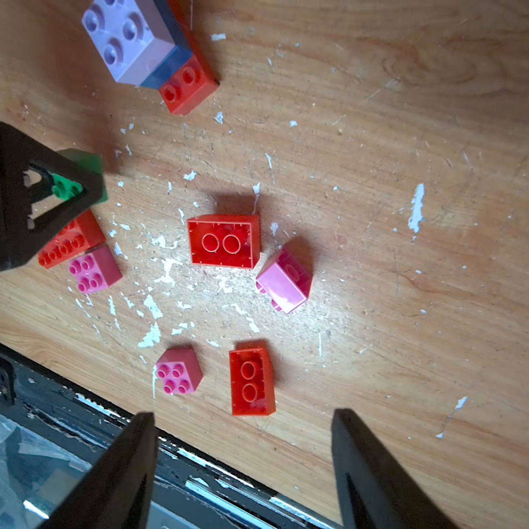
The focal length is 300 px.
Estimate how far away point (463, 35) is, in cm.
15.1
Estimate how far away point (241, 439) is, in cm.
30.0
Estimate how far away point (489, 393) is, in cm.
20.8
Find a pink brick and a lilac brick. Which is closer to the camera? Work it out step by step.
Pink brick: at (95, 270), depth ≈ 25.9 cm
Lilac brick: at (283, 280), depth ≈ 19.2 cm
Depths: 19.2 < 25.9
Closer: lilac brick
